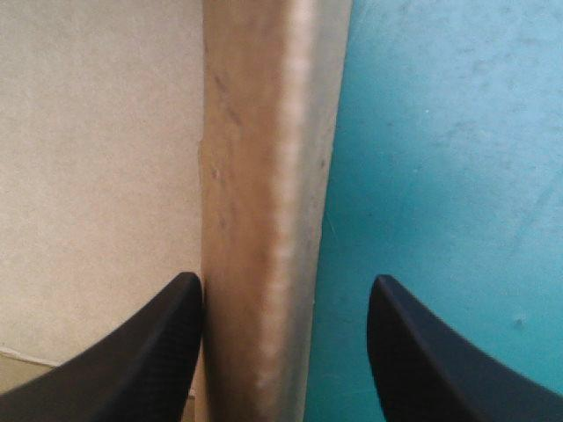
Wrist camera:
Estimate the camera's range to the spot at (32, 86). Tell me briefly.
16.8 centimetres from the camera.
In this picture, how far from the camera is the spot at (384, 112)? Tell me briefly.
The camera is 14.8 centimetres from the spot at (384, 112).
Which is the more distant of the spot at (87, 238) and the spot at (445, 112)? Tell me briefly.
The spot at (87, 238) is deeper.
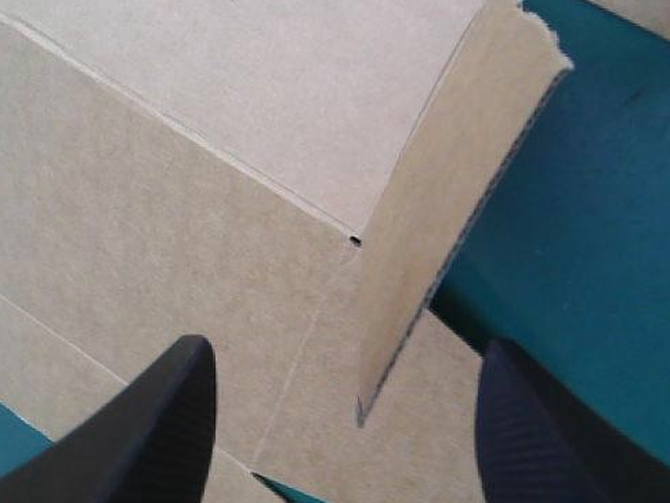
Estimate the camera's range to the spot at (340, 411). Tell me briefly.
29.8 centimetres from the camera.
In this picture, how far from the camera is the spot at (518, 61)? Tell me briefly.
The camera is 13.7 centimetres from the spot at (518, 61).
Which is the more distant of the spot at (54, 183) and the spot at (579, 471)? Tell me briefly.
The spot at (54, 183) is deeper.
